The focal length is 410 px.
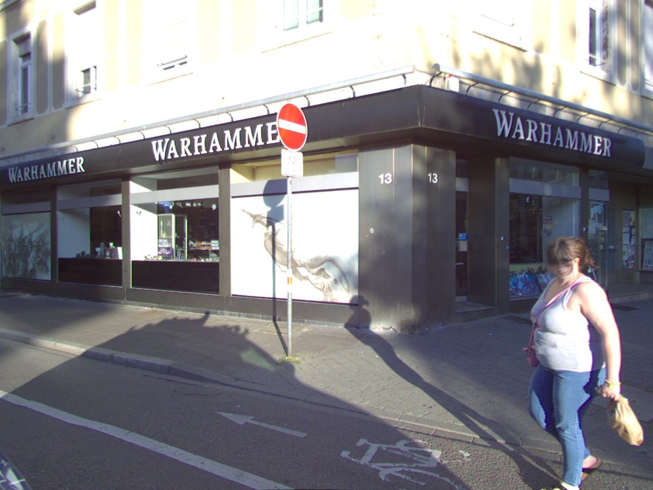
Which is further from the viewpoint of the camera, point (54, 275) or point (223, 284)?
point (54, 275)

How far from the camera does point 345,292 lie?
22.8ft

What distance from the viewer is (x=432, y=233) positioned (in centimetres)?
650

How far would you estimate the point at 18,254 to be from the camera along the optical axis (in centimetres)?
1194

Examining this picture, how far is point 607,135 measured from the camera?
27.3 ft

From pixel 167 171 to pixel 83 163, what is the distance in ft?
6.82

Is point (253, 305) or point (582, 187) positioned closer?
point (253, 305)

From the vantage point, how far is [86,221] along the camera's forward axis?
11725mm

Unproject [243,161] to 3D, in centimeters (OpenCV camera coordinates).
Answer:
(-162, -159, 786)

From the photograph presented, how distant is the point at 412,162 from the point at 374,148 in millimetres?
676

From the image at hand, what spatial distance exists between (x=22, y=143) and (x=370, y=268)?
11.6 m

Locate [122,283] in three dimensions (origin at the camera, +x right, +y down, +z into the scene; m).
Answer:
(-4.87, 0.90, 9.50)

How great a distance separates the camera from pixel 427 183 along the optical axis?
6479 mm

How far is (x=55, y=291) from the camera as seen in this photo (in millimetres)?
10994

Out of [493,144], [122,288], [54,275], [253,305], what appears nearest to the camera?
[493,144]

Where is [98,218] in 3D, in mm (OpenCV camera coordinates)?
(-9300, -1052, 16187)

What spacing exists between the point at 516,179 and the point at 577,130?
1.40 meters

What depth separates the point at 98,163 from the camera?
9181 mm

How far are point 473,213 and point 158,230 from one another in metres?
7.49

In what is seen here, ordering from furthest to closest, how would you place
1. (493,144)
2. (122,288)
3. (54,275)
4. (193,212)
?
1. (193,212)
2. (54,275)
3. (122,288)
4. (493,144)

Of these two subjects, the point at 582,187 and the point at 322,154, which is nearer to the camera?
the point at 322,154

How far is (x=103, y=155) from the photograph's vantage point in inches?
359

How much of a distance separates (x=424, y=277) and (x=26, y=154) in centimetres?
1028
